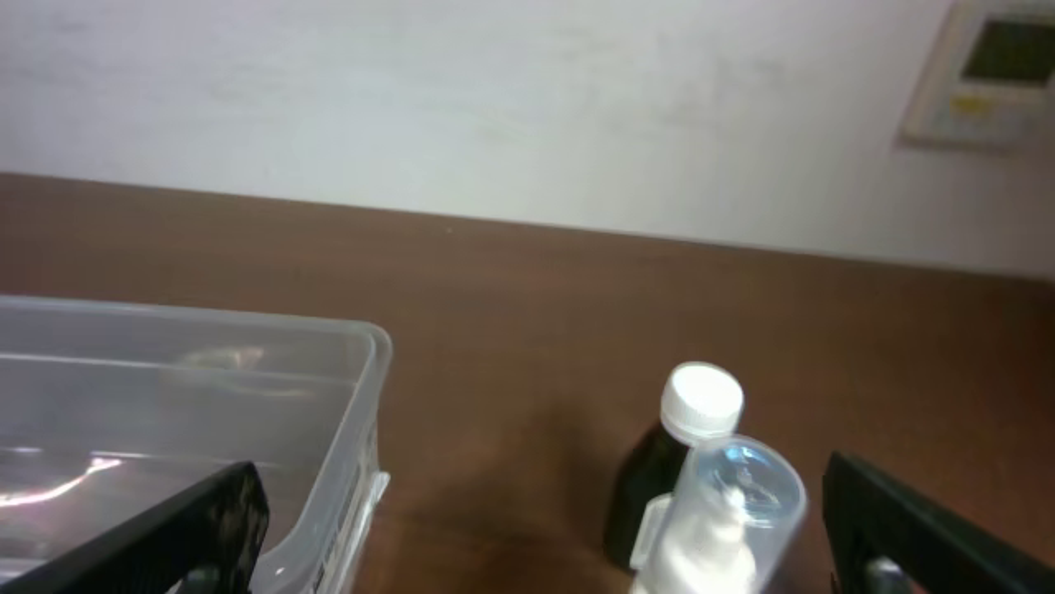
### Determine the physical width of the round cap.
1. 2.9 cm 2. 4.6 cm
1.

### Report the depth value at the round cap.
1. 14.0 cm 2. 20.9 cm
2.

